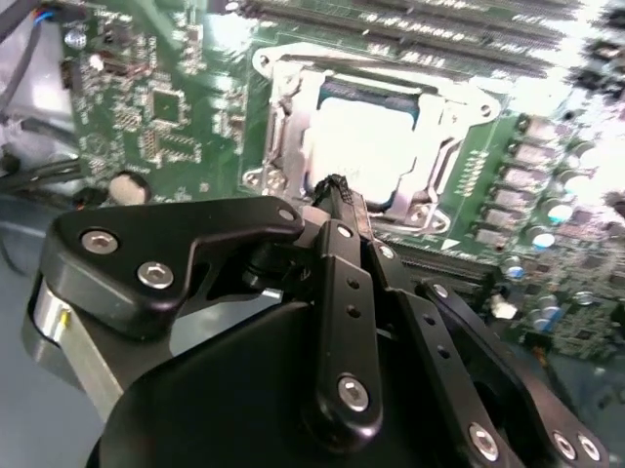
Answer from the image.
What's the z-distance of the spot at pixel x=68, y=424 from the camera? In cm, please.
14.5
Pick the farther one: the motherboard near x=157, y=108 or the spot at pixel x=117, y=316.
motherboard near x=157, y=108
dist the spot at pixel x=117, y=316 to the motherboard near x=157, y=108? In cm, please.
14.4
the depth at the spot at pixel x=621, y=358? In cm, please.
20.3
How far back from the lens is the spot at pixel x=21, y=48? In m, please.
0.196
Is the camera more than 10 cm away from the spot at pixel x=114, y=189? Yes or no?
Yes.
